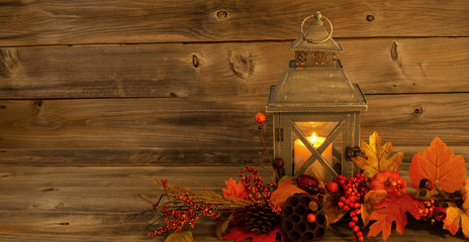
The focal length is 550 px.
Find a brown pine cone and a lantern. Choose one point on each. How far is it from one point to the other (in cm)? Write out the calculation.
Brown pine cone: at (260, 219), depth ≈ 98.1 cm
Lantern: at (316, 107), depth ≈ 97.7 cm
Offset in the image plane ≈ 22.5 cm
Depth offset = 98.1 - 97.7 = 0.4 cm
Total distance = sqrt(offset in the image plane^2 + depth offset^2) = sqrt(22.5^2 + 0.4^2) = 22.5 cm
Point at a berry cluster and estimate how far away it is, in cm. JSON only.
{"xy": [184, 216], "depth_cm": 99.0}
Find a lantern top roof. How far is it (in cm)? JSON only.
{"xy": [315, 78], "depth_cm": 99.7}
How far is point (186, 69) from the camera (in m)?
1.351
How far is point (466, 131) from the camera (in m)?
1.363
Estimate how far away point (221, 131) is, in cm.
140.1
